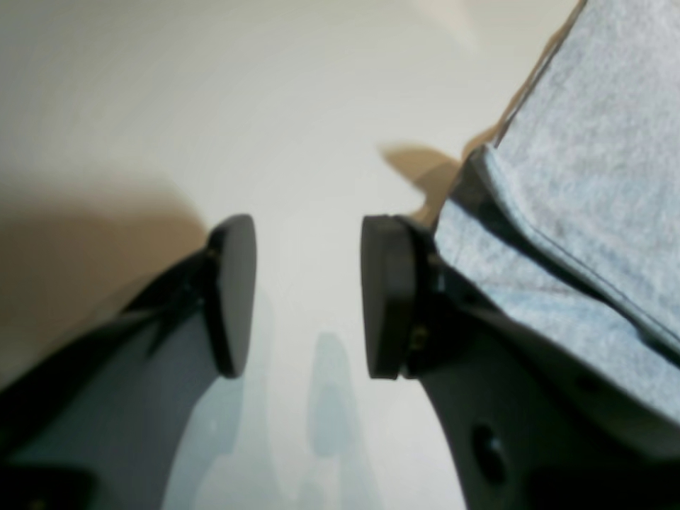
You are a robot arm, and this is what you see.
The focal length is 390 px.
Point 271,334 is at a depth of 178 millimetres.
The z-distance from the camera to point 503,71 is 262 millimetres.
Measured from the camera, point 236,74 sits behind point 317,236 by 35 millimetres.
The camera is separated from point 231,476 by 155 millimetres.
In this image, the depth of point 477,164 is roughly 216 millimetres.
